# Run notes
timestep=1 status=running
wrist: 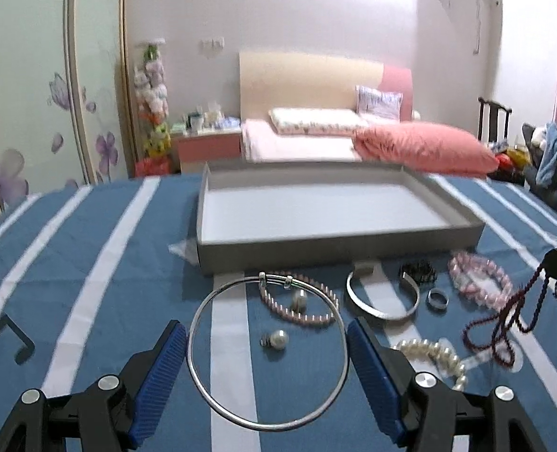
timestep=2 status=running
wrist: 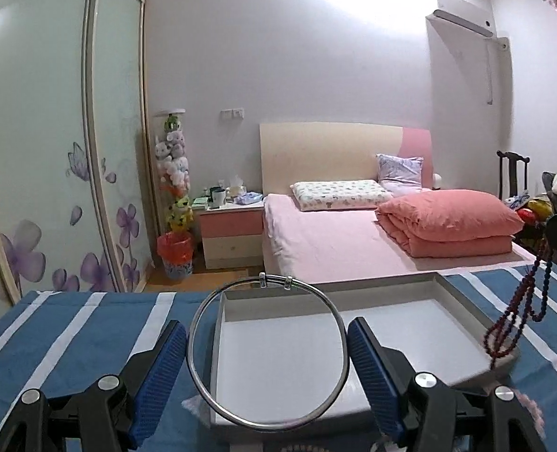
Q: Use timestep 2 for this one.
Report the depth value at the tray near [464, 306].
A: 0.323 m
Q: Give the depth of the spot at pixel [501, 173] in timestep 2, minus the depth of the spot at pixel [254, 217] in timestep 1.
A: 1.644 m
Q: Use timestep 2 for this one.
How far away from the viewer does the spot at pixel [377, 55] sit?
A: 2.026 m
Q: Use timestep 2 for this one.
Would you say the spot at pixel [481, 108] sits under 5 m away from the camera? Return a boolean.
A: true
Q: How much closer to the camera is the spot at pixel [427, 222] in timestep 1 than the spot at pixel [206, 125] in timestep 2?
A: 1.727 m
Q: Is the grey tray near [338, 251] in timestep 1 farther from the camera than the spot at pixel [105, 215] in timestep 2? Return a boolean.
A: false
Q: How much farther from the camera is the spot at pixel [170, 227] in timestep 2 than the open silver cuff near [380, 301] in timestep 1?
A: 1.855 m
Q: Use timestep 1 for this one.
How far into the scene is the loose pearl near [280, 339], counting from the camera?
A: 0.183 m
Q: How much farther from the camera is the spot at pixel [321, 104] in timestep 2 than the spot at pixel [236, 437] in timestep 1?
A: 1.987 m
